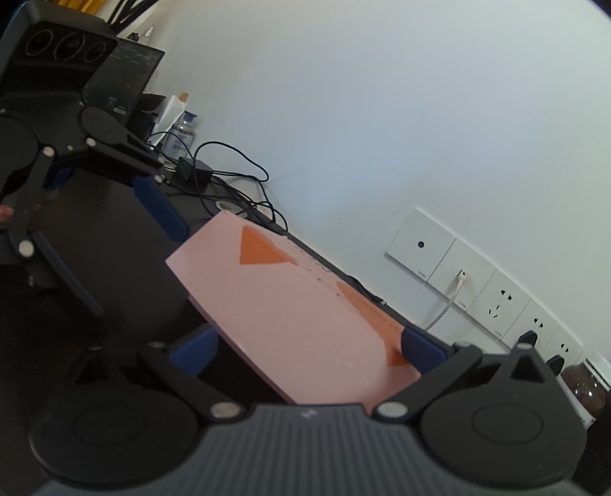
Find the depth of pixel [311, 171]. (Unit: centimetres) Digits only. 51.6
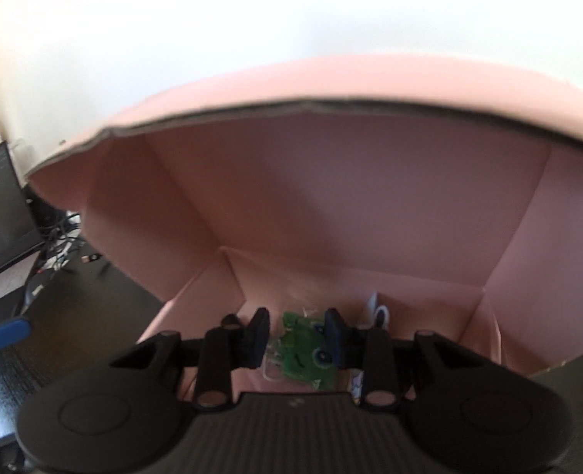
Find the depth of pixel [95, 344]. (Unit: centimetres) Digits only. 20.2
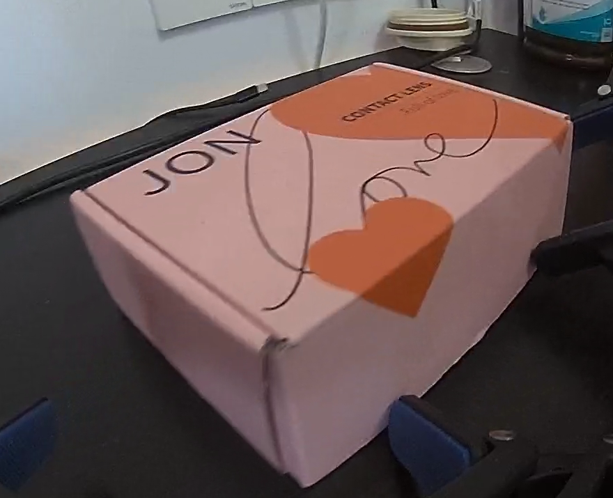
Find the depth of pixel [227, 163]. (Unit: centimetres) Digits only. 18.4
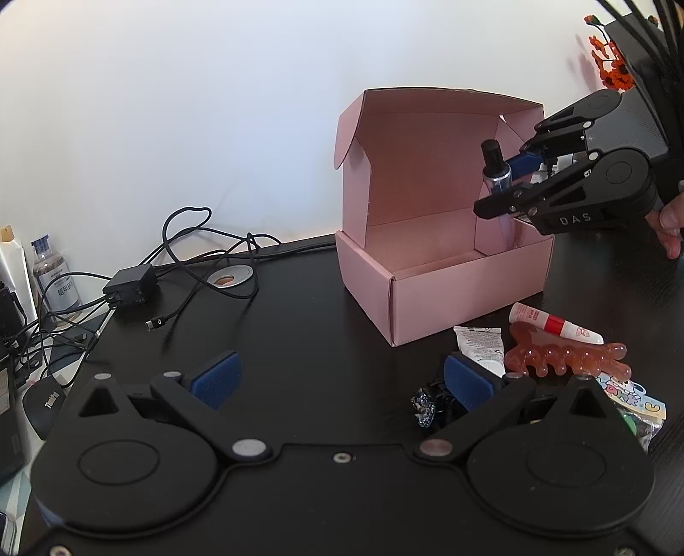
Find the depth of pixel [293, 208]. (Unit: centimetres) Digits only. 46.4
